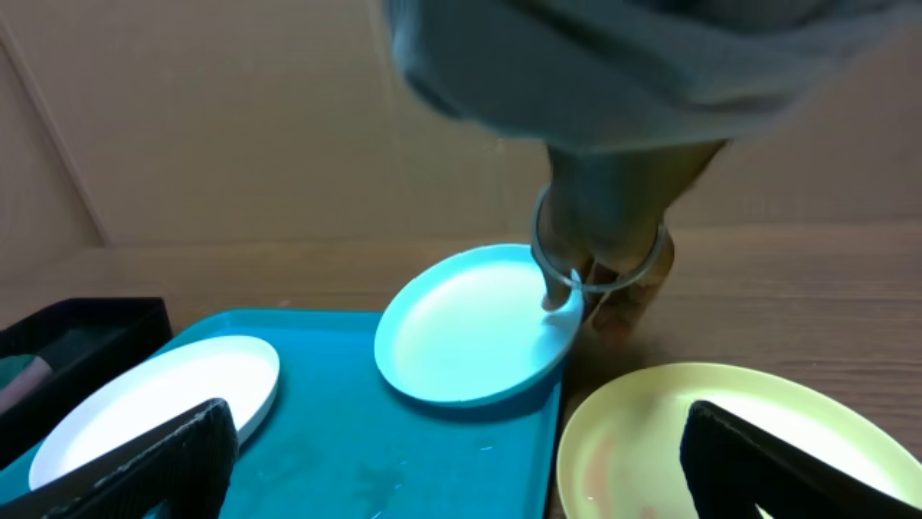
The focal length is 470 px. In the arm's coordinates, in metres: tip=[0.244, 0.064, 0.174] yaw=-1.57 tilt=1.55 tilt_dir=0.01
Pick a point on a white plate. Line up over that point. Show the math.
White plate: pixel (225, 366)
Where the gripper would land: below the image
Offset right in the image ≈ -0.253 m
Offset up in the image ≈ 0.279 m
Image right, in the arm's axes = (cos(yaw), sin(yaw)) = (cos(-1.57), sin(-1.57)) = (0.001, -1.000)
Image up, in the arm's axes = (-sin(yaw), cos(yaw)) = (1.000, 0.001)
Move = offset right · image right + offset up · image up = -0.253 · (0.001, -1.000) + 0.279 · (1.000, 0.001) = (0.279, 0.253) m
Goal = tip + move = (0.244, 0.064) + (0.279, 0.253) = (0.523, 0.317) m
Length of the move = √(0.279² + 0.253²) = 0.377 m
Lined up before moving (within 0.02 m)? 0.377 ≥ 0.02, so no
